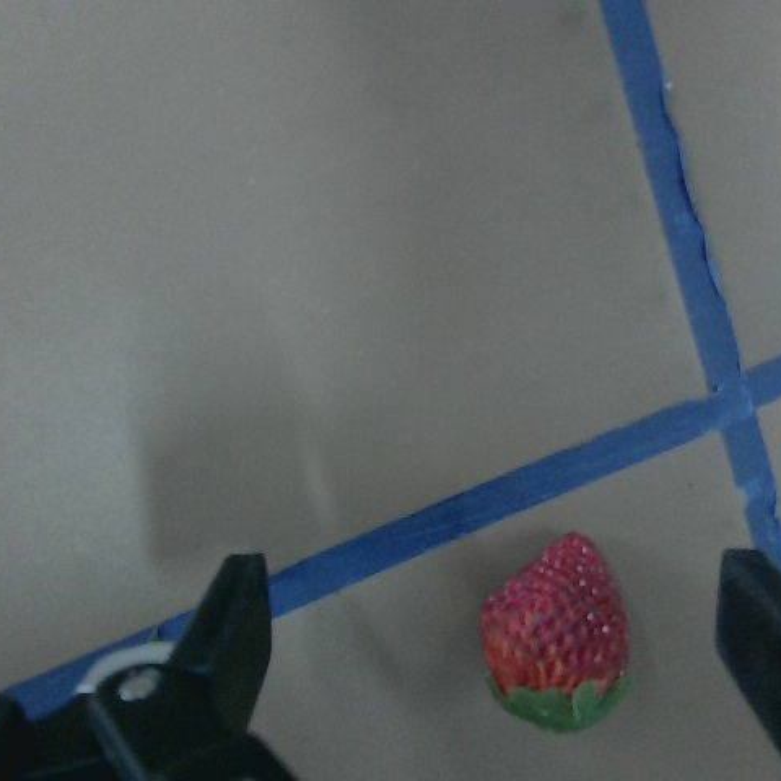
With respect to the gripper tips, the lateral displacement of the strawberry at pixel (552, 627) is 0.011 m to the right.
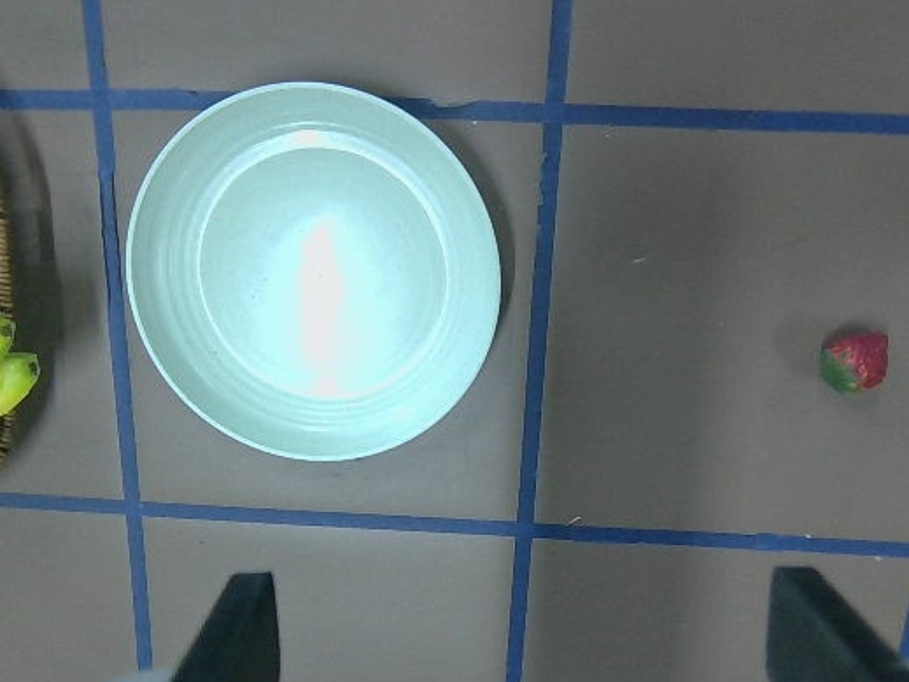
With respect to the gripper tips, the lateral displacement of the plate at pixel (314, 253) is 0.098 m to the left.
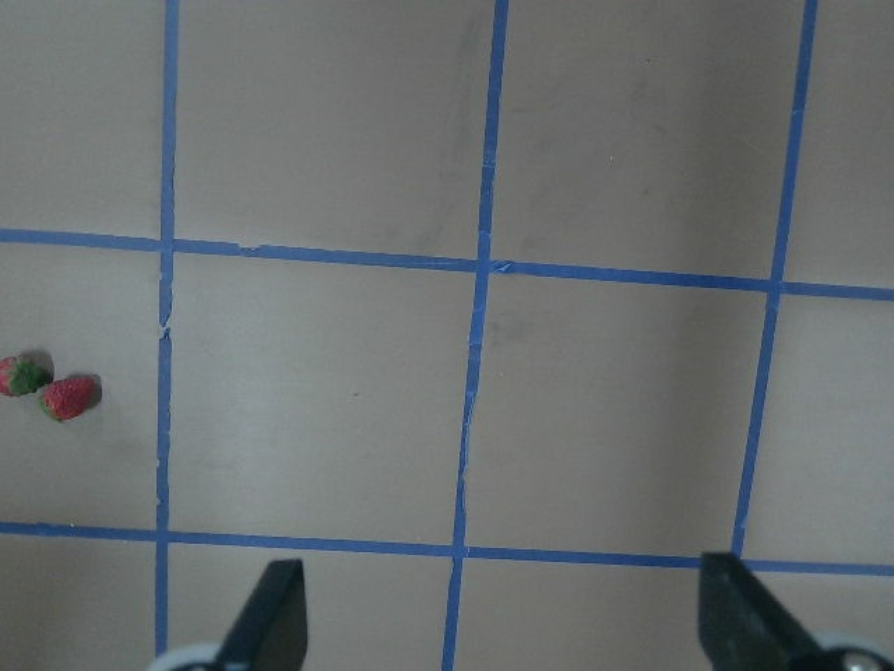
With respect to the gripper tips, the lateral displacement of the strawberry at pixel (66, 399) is 0.302 m to the left.
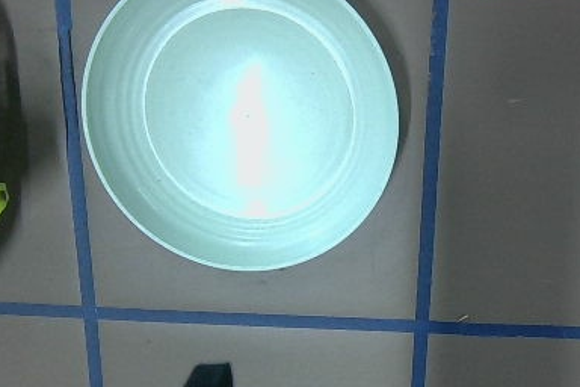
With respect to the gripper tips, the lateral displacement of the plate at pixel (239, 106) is 0.118 m to the left.
